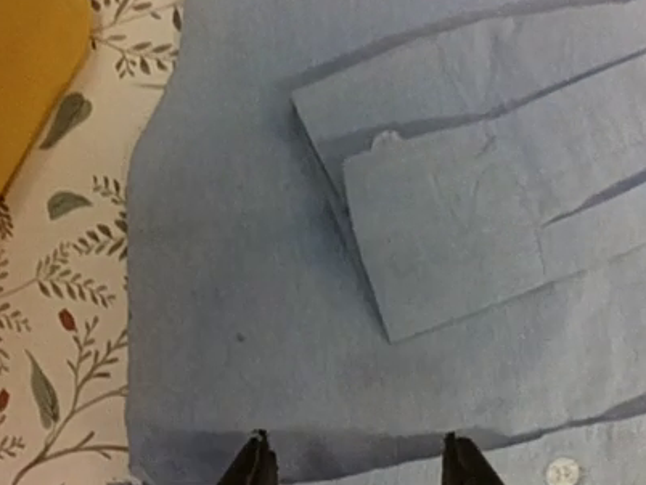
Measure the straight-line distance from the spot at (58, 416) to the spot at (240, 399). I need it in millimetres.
Best guess: 80 millimetres.
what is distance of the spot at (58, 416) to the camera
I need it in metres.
Maybe 0.197 metres.
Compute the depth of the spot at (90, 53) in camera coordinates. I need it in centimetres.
It's about 22.7 centimetres away.
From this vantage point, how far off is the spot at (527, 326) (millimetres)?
About 171 millimetres from the camera.
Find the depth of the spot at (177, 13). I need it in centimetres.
Around 22.3 centimetres.
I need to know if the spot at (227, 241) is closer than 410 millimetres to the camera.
Yes
